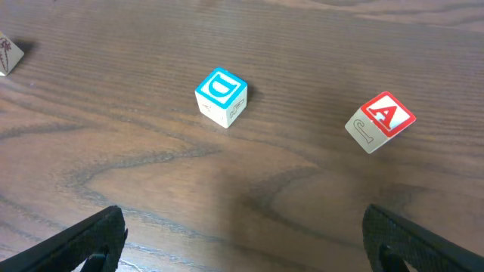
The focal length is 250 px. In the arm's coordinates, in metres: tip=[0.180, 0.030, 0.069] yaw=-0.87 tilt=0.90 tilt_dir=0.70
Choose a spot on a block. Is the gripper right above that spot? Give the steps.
Block: pixel (382, 120)
Going straight down, the gripper lands at: (240, 239)
Offset right in the image ≈ 0.099 m
Offset up in the image ≈ 0.076 m
Image right, in the arm's axes = (cos(yaw), sin(yaw)) = (cos(-0.87), sin(-0.87)) = (0.645, -0.764)
Image up, in the arm's axes = (-sin(yaw), cos(yaw)) = (0.764, 0.645)
Move = offset right × image right + offset up × image up = 0.099 × (0.645, -0.764) + 0.076 × (0.764, 0.645) = (0.122, -0.027) m
Target = tip + move = (0.180, 0.030) + (0.122, -0.027) = (0.302, 0.003) m
Length of the move = √(0.122² + (-0.027)²) = 0.125 m
Lined up (within 0.02 m)? 0.125 ≥ 0.02, so no
